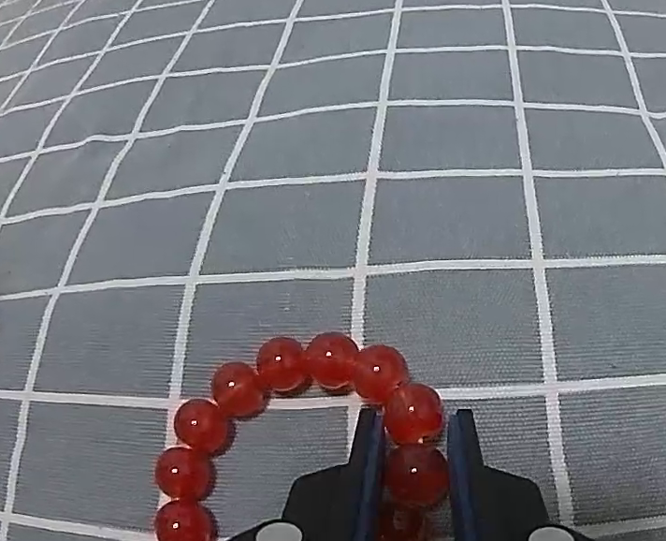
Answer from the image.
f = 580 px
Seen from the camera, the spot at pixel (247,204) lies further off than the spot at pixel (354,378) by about 44 mm.
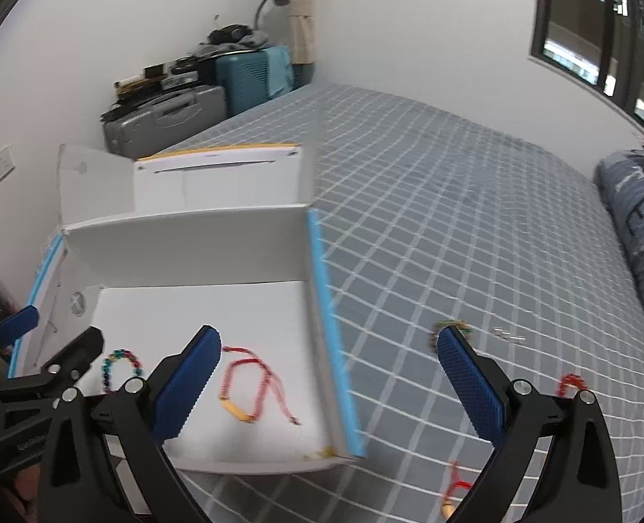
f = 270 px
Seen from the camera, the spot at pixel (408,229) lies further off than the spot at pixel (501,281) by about 79 mm.
